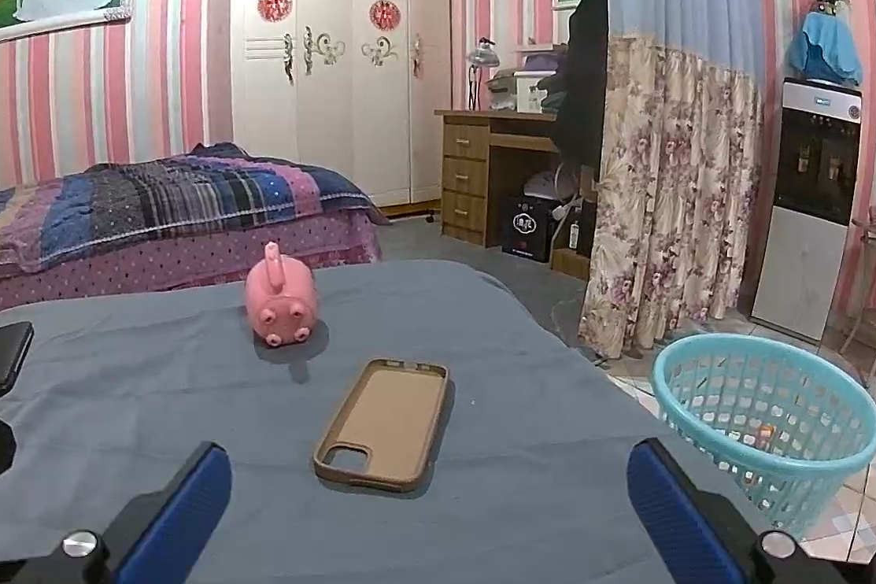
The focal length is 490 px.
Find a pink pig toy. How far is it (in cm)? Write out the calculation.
Position in the image: (282, 304)
Edge pixels: (282, 255), (282, 345)
Size in pixels = 345 - 255 = 90 px
Physical size ~ 8.9 cm
Distance from the camera = focal length * physical size / size in pixels = 490 * 8.9 / 90 = 48.5 cm
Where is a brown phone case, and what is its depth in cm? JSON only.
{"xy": [392, 408], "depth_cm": 37.7}
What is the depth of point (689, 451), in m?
0.32
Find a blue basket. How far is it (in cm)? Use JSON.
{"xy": [781, 418], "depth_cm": 44.9}
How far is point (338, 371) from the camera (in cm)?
43.4
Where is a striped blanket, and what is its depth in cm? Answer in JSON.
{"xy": [24, 230], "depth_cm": 99.0}
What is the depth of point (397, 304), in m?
0.57
